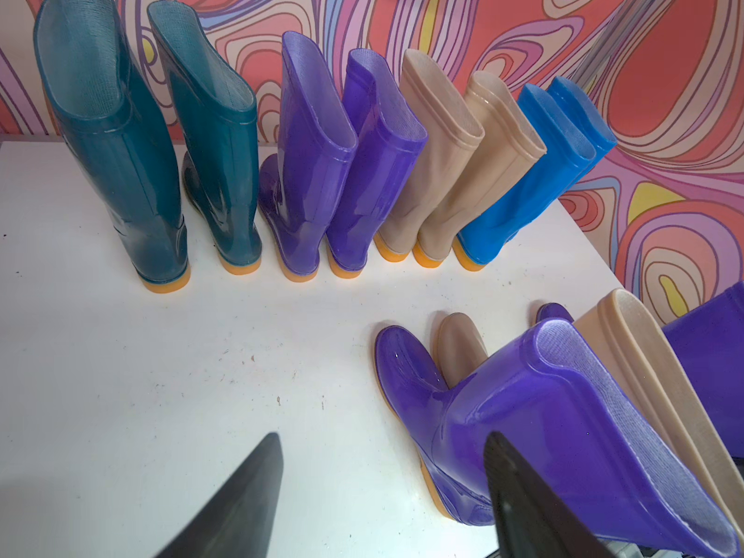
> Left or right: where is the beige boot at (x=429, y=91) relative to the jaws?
Right
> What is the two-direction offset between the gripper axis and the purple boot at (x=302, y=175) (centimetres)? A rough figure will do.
8 centimetres left, 3 centimetres up
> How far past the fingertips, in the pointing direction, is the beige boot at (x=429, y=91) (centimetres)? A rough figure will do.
36 centimetres
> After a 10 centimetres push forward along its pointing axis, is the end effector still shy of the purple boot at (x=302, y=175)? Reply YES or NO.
YES
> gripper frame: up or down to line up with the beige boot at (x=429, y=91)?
Up
